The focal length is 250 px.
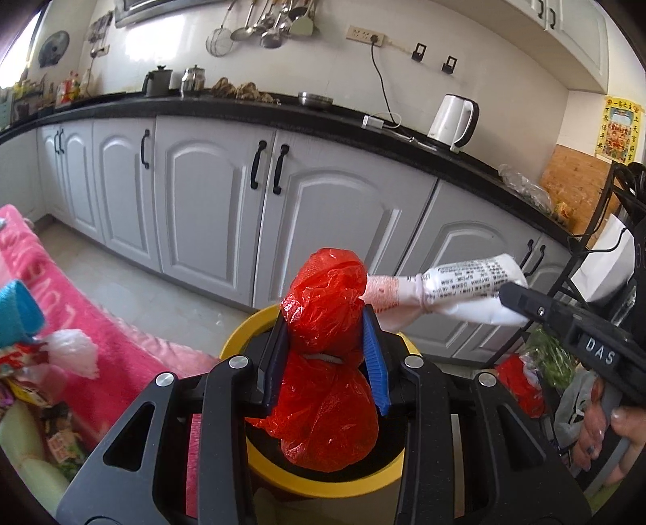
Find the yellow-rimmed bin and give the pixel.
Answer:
[323,485]

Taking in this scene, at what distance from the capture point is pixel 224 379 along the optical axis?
0.221 feet

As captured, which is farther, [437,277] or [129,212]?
[129,212]

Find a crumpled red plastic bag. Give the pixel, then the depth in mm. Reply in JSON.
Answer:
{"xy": [327, 355], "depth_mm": 113}

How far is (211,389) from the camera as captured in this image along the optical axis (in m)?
0.062

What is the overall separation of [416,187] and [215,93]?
2.896 ft

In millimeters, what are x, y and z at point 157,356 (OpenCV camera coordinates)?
(-152, 92, 179)

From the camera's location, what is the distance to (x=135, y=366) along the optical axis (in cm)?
15.7

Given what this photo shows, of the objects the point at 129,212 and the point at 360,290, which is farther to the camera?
the point at 129,212

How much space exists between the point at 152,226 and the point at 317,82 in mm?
882

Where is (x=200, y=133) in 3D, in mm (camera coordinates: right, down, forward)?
(-320, -323, 537)

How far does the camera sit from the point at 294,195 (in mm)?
598

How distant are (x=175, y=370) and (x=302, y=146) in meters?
0.506

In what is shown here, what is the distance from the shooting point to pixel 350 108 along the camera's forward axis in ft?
3.046

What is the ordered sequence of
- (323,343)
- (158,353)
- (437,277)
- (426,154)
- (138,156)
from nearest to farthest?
(323,343), (437,277), (158,353), (426,154), (138,156)

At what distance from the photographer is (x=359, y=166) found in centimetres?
53.6

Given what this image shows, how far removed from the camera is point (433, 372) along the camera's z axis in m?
0.070

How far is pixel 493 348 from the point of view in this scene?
0.791m

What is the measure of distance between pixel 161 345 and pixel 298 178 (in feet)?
1.563
